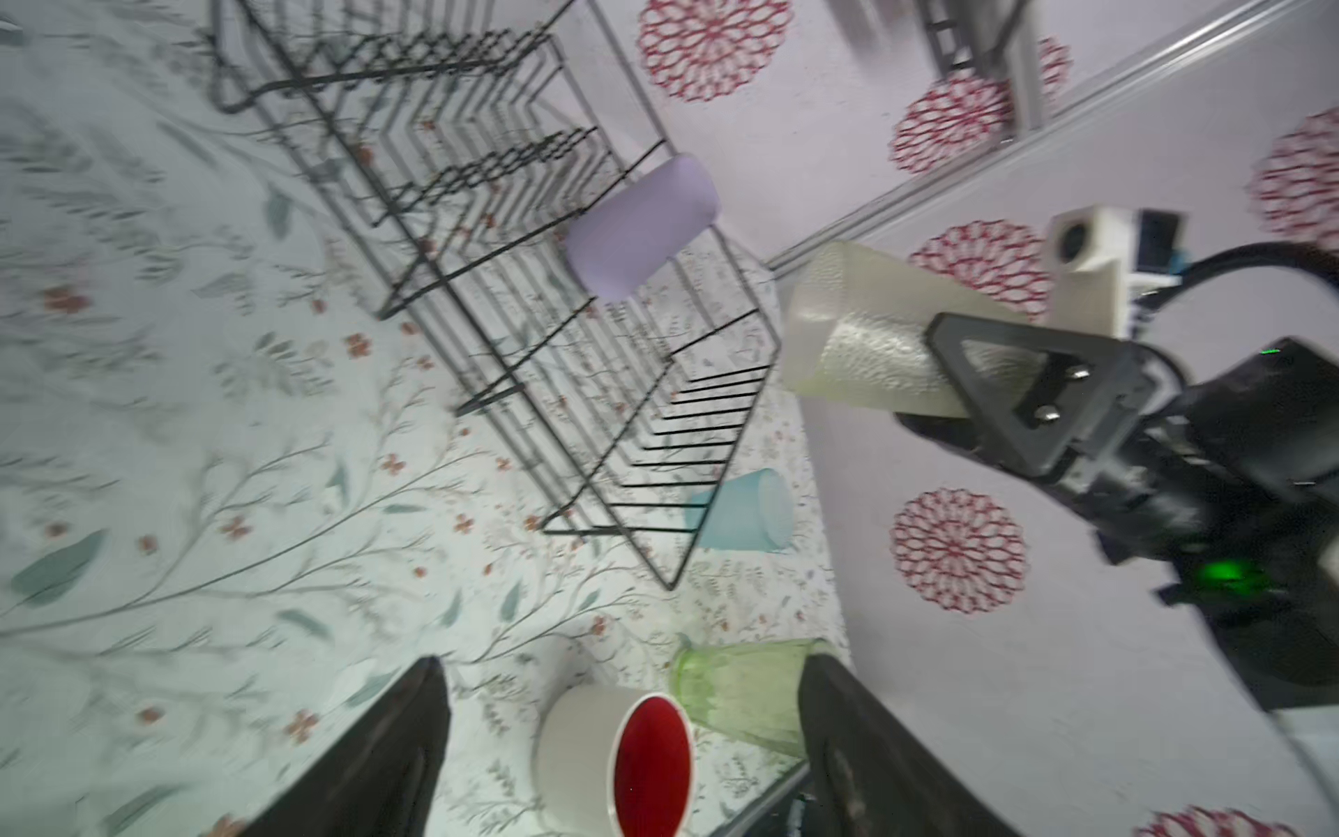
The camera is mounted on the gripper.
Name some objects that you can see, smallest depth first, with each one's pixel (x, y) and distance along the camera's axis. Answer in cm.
- red and white cup: [611, 761]; 28.1 cm
- green cup: [745, 692]; 37.9 cm
- black wire rack: [457, 146]; 42.5 cm
- purple cup: [612, 249]; 44.0 cm
- light blue cup: [752, 511]; 45.1 cm

